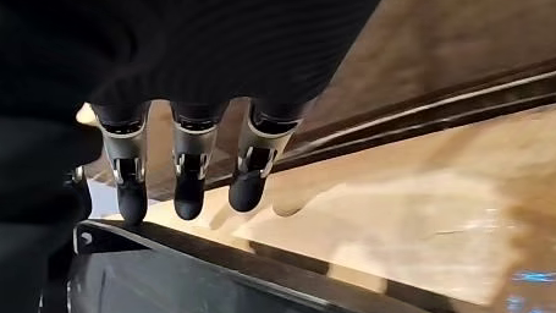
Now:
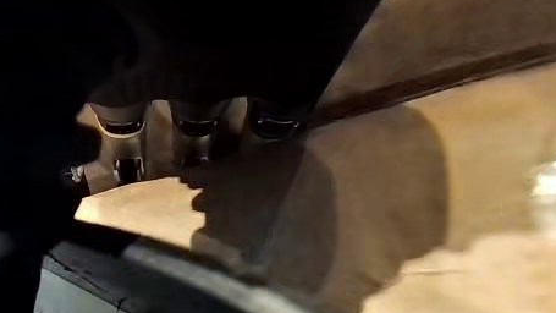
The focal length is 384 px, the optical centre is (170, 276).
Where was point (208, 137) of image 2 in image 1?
on the gripper
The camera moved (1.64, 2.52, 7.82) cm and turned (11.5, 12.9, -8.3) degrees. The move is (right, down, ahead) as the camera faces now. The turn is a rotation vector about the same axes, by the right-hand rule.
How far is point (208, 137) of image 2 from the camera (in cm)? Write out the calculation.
In image 1: it moves with the camera, so can't triangulate
Estimated depth: about 13.5 cm
